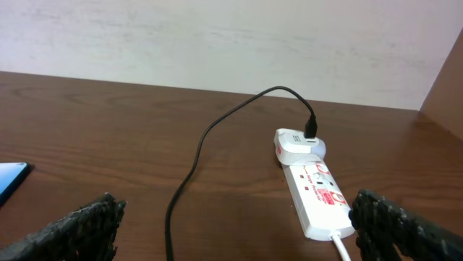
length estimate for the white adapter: 0.16 meters
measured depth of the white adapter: 0.29 meters
